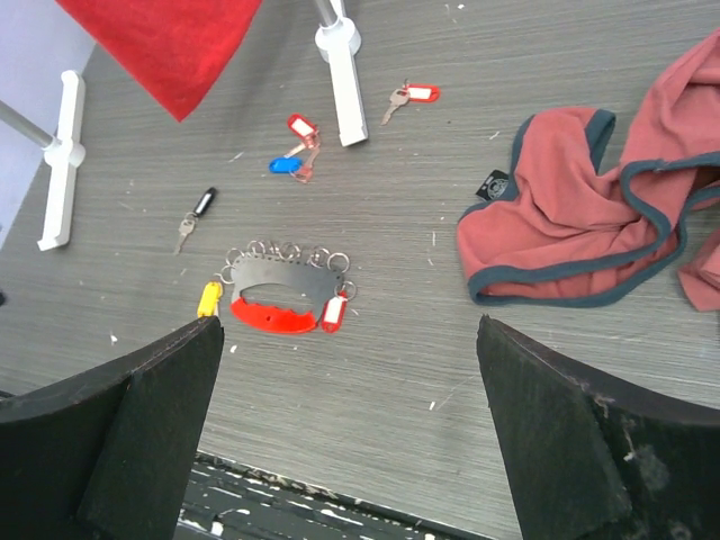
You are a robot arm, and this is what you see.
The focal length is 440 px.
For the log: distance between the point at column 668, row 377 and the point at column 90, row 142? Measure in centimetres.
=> 86 cm
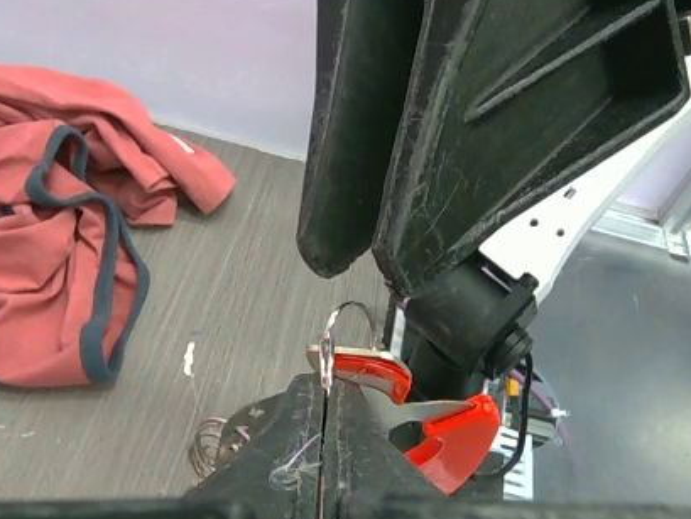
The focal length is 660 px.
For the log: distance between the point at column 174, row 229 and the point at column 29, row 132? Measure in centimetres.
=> 15 cm
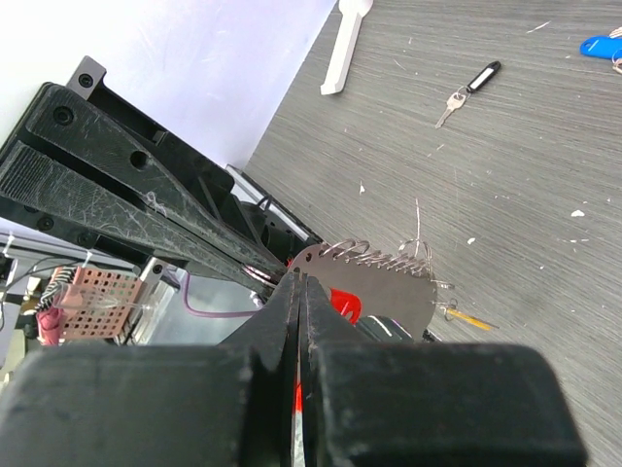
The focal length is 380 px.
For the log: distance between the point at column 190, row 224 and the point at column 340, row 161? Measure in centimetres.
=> 49 cm
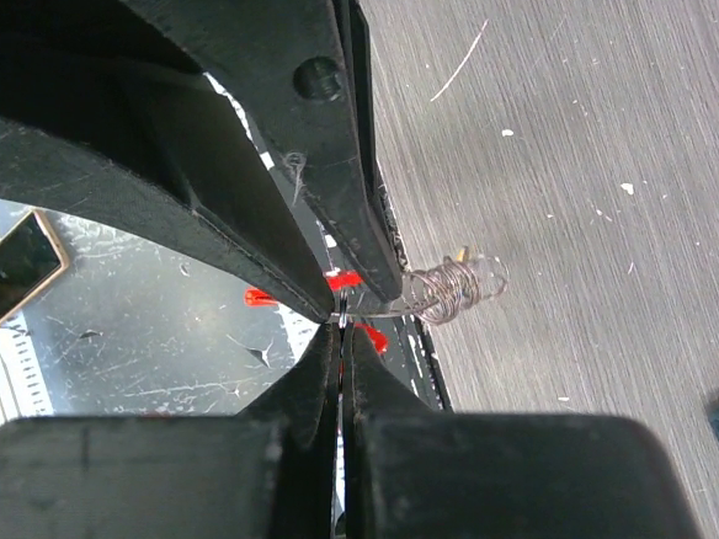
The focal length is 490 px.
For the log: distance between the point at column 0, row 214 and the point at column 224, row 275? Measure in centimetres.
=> 32 cm
